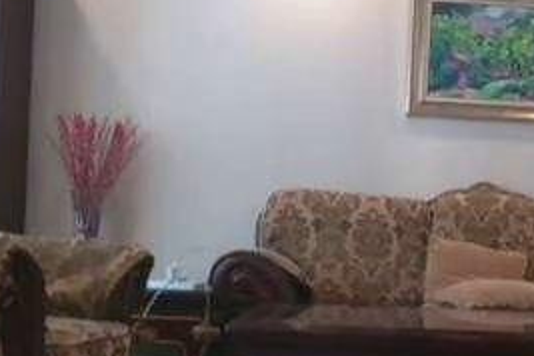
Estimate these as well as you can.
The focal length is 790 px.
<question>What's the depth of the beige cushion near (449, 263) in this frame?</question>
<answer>About 341 cm from the camera.</answer>
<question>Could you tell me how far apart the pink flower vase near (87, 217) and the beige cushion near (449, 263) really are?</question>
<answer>Around 165 cm, point to point.</answer>
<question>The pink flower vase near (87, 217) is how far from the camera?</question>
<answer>Roughly 357 cm.</answer>
